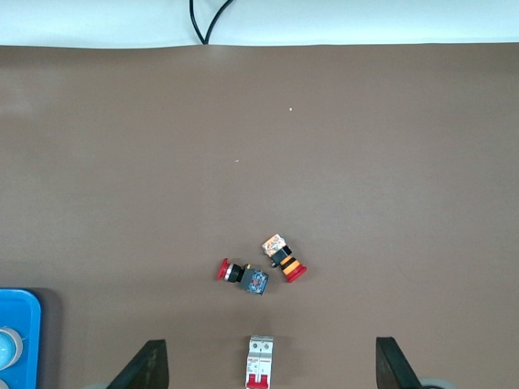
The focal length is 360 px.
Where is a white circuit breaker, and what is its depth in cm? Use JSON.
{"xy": [261, 363], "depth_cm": 51.7}
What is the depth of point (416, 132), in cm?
61.0
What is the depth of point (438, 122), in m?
0.612
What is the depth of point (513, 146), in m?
0.614
